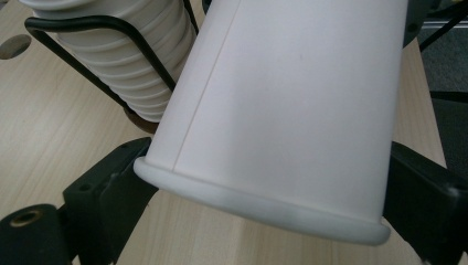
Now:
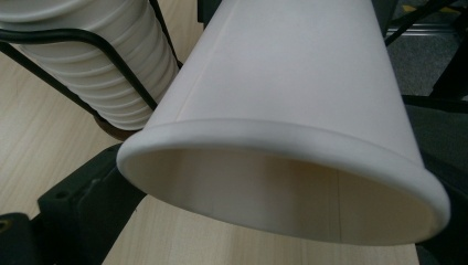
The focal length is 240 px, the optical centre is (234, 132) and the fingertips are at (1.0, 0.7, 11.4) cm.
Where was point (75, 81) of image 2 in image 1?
[106, 70]
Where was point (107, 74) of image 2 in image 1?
[136, 63]
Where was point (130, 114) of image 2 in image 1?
[158, 105]
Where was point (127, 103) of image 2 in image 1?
[155, 94]
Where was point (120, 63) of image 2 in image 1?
[149, 52]
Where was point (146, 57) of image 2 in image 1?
[174, 47]
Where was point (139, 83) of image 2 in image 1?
[167, 73]
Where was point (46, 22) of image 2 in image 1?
[80, 9]
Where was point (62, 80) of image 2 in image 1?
[94, 70]
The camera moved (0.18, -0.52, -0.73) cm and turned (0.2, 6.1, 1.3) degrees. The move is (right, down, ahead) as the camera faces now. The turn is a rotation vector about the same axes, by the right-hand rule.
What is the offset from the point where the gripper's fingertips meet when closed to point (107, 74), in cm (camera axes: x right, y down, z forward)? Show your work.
Match in image 1: (136, 63)
Lens distortion: small
Without the rotation = (136, 63) rotated by (-0.2, -6.1, -1.3) degrees = (103, 63)
Parallax in y = 63 − 74 = -11 px
Pixels from centre = 63 − 132 = -69 px
Depth = (focal length × move down − pixels from centre × move ahead) ÷ parallax = (240 × (-0.52) − (-69) × (-0.73)) ÷ (-11) = (-124.8 − 50.37) ÷ (-11) = -175.17 ÷ (-11) = 15.9 cm
Right of the camera = (x − centre x) × depth ÷ focal length = (107 − 234) × 15.9 ÷ 240 = -8.4 cm
Down from the camera = (y − centre y) × depth ÷ focal length = (74 − 132) × 15.9 ÷ 240 = -3.8 cm
Offset = (right, down, depth) − fingertips = (-8.4, -3.8, 15.9) − (1.0, 0.7, 11.4) = (-9.4, -4.5, 4.5) cm
Between the fingers? no
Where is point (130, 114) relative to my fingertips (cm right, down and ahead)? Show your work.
Match in image 1: (158, 105)
Lens distortion: small
Without the rotation = (158, 105) rotated by (-0.2, -6.1, -1.3) degrees = (128, 107)
Parallax in y = 107 − 114 = -7 px, too small to triangulate
Depth by eye ≈ 20.6 cm
Right of the camera = (x − centre x) × depth ÷ focal length = (130 − 234) × 20.6 ÷ 240 = -8.9 cm
Down from the camera = (y − centre y) × depth ÷ focal length = (114 − 132) × 20.6 ÷ 240 = -1.5 cm
Offset = (right, down, depth) − fingertips = (-8.9, -1.5, 20.6) − (1.0, 0.7, 11.4) = (-9.9, -2.2, 9.2) cm
Between the fingers? no
